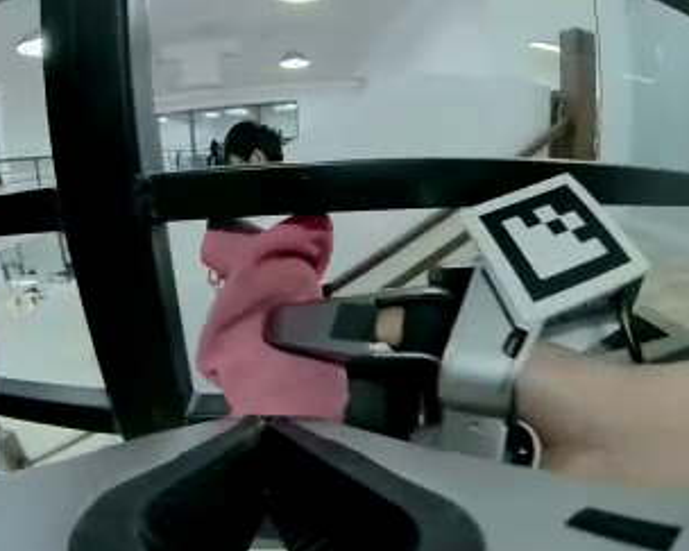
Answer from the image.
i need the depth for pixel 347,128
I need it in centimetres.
Looks like 166 centimeters.
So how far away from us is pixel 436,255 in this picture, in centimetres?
That's 189 centimeters.
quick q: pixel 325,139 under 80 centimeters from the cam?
Nope
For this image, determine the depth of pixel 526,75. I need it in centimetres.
261 centimeters or so.
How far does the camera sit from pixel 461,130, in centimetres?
It's about 173 centimeters away.
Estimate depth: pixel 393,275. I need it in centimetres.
Maybe 189 centimeters.
